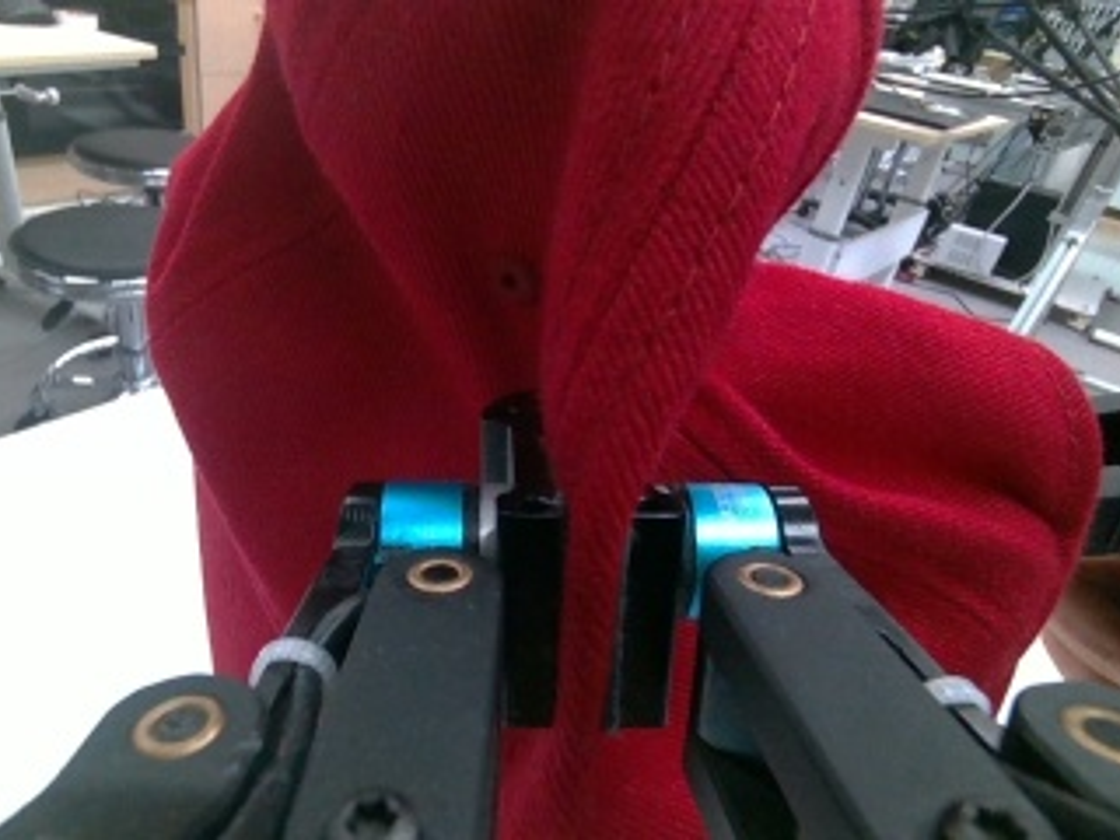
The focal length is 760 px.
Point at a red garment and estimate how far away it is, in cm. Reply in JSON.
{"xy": [488, 183], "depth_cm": 9.5}
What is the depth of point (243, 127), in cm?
11.7
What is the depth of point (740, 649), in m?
0.07
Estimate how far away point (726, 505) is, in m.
0.09
